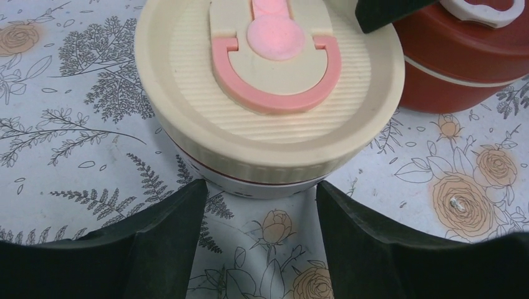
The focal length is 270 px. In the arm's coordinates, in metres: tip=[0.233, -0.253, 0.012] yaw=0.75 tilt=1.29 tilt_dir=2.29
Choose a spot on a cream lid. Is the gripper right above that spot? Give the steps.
Cream lid: pixel (263, 149)
Going straight down, the gripper lands at: (261, 186)
Offset right in the picture ≈ -0.004 m
Offset up in the picture ≈ -0.004 m
Picture right, in the arm's axes = (cos(yaw), sin(yaw)) = (cos(0.75), sin(0.75)) = (0.732, 0.682)
Picture up, in the arm's axes = (-sin(yaw), cos(yaw)) = (-0.682, 0.732)
Move = offset right · picture right + offset up · picture up = -0.004 · (0.732, 0.682) + (-0.004) · (-0.682, 0.732) = (0.000, -0.006) m
Target = tip + move = (0.233, -0.253) + (0.000, -0.006) = (0.233, -0.259) m
Length of the move = √(0.000² + (-0.006)²) = 0.006 m
Lined up (within 0.02 m)? 0.006 < 0.02, so yes
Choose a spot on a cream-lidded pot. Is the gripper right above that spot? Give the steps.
Cream-lidded pot: pixel (272, 84)
Going straight down, the gripper lands at: (261, 186)
Offset right in the picture ≈ -0.001 m
Offset up in the picture ≈ 0.024 m
Picture right, in the arm's axes = (cos(yaw), sin(yaw)) = (cos(0.75), sin(0.75)) = (0.732, 0.682)
Picture up, in the arm's axes = (-sin(yaw), cos(yaw)) = (-0.682, 0.732)
Move = offset right · picture right + offset up · picture up = -0.001 · (0.732, 0.682) + 0.024 · (-0.682, 0.732) = (-0.017, 0.017) m
Target = tip + move = (0.233, -0.253) + (-0.017, 0.017) = (0.216, -0.236) m
Length of the move = √((-0.017)² + 0.017²) = 0.024 m
Lined up (within 0.02 m)? 0.024 ≥ 0.02, so no
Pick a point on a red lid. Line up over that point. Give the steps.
Red lid: pixel (473, 52)
Going straight down, the gripper lands at: (261, 186)
Offset right in the picture ≈ 0.099 m
Offset up in the picture ≈ 0.054 m
Picture right, in the arm's axes = (cos(yaw), sin(yaw)) = (cos(0.75), sin(0.75)) = (0.732, 0.682)
Picture up, in the arm's axes = (-sin(yaw), cos(yaw)) = (-0.682, 0.732)
Move = offset right · picture right + offset up · picture up = 0.099 · (0.732, 0.682) + 0.054 · (-0.682, 0.732) = (0.036, 0.107) m
Target = tip + move = (0.233, -0.253) + (0.036, 0.107) = (0.269, -0.146) m
Length of the move = √(0.036² + 0.107²) = 0.113 m
Lined up before the move (within 0.02 m)? 0.113 ≥ 0.02, so no
